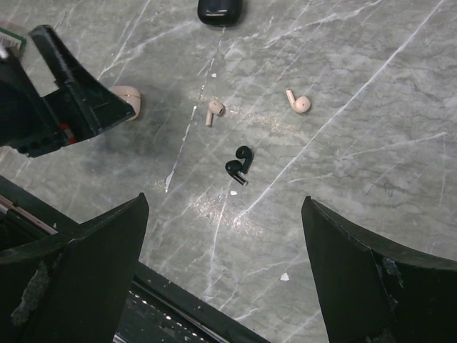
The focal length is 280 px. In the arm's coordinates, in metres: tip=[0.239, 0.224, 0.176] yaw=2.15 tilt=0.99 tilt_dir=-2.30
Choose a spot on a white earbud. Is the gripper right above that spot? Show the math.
White earbud: at (300, 105)
Where the gripper would land: (286, 196)
Gap right in the picture ≈ 0.019 m
Gap up in the picture ≈ 0.095 m
Picture right, in the arm's axes = (cos(yaw), sin(yaw)) = (cos(2.15), sin(2.15)) = (-0.547, 0.837)
Picture up, in the arm's axes = (-sin(yaw), cos(yaw)) = (-0.837, -0.547)
Move = gap right × picture right + gap up × picture up = 0.019 × (-0.547, 0.837) + 0.095 × (-0.837, -0.547) = (-0.090, -0.036) m
Goal = tip + move = (0.239, 0.224) + (-0.090, -0.036) = (0.149, 0.188) m
Distance to move = √((-0.090)² + (-0.036)²) = 0.097 m
Lined up (within 0.02 m)? 0.097 ≥ 0.02, so no
